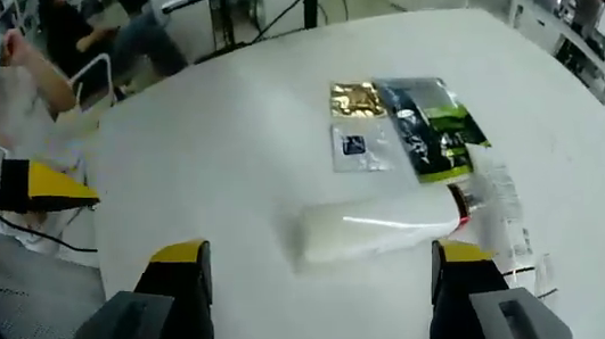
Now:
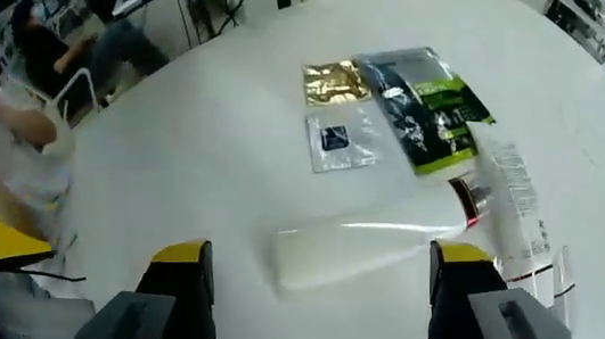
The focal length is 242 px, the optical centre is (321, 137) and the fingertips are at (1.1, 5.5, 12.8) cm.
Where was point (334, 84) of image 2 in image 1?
[356, 101]
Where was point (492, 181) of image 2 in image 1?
[484, 192]
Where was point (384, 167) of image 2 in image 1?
[393, 174]
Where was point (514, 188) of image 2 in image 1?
[503, 200]
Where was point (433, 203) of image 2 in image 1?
[433, 201]
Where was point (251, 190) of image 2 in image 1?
[276, 181]
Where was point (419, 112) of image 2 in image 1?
[426, 131]
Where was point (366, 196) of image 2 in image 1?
[377, 194]
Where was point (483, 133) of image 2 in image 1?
[479, 154]
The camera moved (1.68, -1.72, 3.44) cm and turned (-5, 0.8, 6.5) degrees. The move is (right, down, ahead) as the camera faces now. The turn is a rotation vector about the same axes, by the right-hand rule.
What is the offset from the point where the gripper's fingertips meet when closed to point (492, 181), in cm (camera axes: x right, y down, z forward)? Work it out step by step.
Same point in image 1: (484, 192)
Lens distortion: noticeable, but triangulation still works here
Corrected for the turn = (484, 192) rotated by (5, -0.8, -6.5) degrees = (481, 152)
Parallax in y = 152 - 181 = -29 px
Pixels from centre = 152 - 137 = 15 px
Depth = (focal length * move down - pixels from centre * move ahead) / parallax = (242 * (-1.72) - 15 * 3.44) / (-29) = (-416.24 - 51.6) / (-29) = -467.84 / (-29) = 16.1 cm
Right of the camera ≈ 14.2 cm
Down from the camera ≈ 3.6 cm
Offset = (right, down, depth) - fingertips = (14.2, 3.6, 16.1) - (1.1, 5.5, 12.8) = (13.1, -1.9, 3.3) cm
Between the fingers? no
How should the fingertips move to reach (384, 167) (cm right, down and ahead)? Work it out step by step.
Same point in image 1: (393, 174)
Lens distortion: small
Corrected for the turn = (393, 174) rotated by (5, -0.8, -6.5) degrees = (391, 144)
Parallax in y = 144 - 167 = -23 px
Pixels from centre = 144 - 137 = 7 px
Depth = (focal length * move down - pixels from centre * move ahead) / parallax = (242 * (-1.72) - 7 * 3.44) / (-23) = (-416.24 - 24.08) / (-23) = -440.32 / (-23) = 19.1 cm
Right of the camera = (x - centre x) * depth / focal length = (384 - 321) * 19.1 / 242 = 5.0 cm
Down from the camera = (y - centre y) * depth / focal length = (167 - 137) * 19.1 / 242 = 2.4 cm
Offset = (right, down, depth) - fingertips = (5.0, 2.4, 19.1) - (1.1, 5.5, 12.8) = (3.9, -3.1, 6.3) cm
Between the fingers? no
